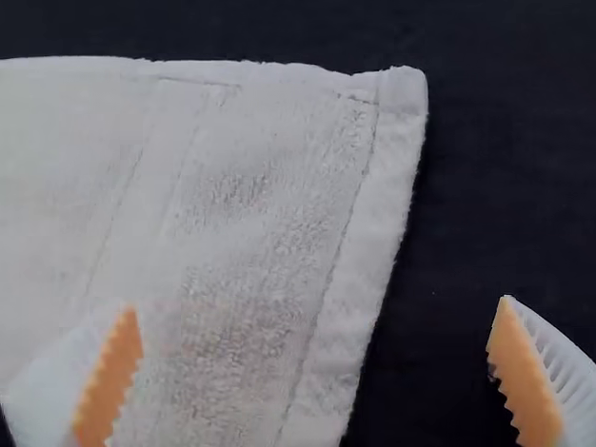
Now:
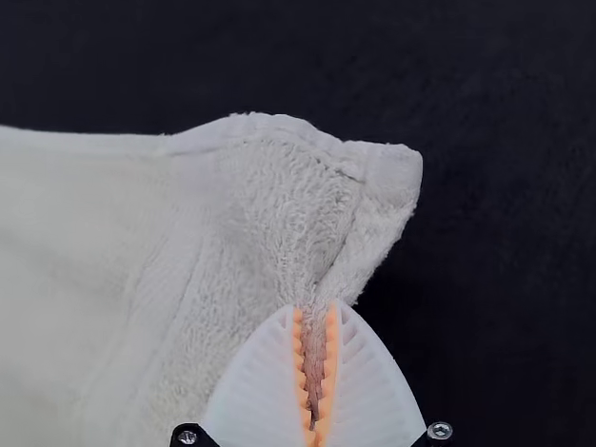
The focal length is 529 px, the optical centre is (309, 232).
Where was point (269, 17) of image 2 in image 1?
out of view
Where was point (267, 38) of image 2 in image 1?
out of view
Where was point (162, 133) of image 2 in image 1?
[144, 58]
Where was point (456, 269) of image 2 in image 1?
[479, 206]
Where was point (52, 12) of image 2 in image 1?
out of view
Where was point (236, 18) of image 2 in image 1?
out of view
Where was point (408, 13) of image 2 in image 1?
out of view
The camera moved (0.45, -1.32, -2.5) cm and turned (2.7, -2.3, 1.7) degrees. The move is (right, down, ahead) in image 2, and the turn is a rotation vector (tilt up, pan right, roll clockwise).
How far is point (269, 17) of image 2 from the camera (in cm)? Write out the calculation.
Match in image 1: out of view, so can't triangulate
Depth: about 22.0 cm
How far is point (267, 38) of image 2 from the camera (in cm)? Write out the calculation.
Match in image 1: out of view, so can't triangulate
Depth: about 21.4 cm
